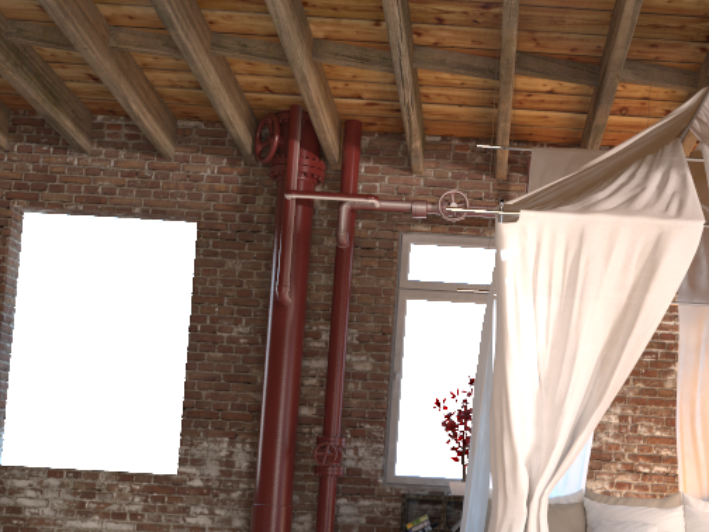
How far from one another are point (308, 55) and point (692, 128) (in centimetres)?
242

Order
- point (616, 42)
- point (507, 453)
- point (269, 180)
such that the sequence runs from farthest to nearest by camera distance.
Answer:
point (269, 180)
point (616, 42)
point (507, 453)

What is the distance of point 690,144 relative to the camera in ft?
25.4

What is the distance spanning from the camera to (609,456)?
331 inches

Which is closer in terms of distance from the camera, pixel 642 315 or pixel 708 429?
pixel 642 315

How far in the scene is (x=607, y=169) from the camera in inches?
219

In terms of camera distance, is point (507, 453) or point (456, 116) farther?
point (456, 116)

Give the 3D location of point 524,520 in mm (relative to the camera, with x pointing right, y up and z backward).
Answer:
(692, -1037, -4975)

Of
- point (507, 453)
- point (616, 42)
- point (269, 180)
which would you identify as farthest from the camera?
point (269, 180)

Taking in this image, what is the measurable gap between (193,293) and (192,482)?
4.31 feet

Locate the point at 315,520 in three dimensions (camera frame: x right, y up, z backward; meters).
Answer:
(-0.26, -1.75, -8.55)

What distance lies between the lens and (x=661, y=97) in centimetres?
779

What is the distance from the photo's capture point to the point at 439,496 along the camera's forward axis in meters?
8.20

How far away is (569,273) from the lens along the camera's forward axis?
16.9ft

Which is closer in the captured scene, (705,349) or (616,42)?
(616,42)

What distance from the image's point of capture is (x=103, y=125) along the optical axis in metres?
9.18

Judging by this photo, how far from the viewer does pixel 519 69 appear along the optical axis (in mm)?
7310

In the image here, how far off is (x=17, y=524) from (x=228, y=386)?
1708mm

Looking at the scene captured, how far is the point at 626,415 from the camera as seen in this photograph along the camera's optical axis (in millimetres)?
8456

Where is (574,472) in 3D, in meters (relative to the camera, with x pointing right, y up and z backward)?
(1.30, -1.22, -7.20)

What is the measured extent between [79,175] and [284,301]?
184 centimetres

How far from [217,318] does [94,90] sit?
171 cm

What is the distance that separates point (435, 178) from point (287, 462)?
2.25m
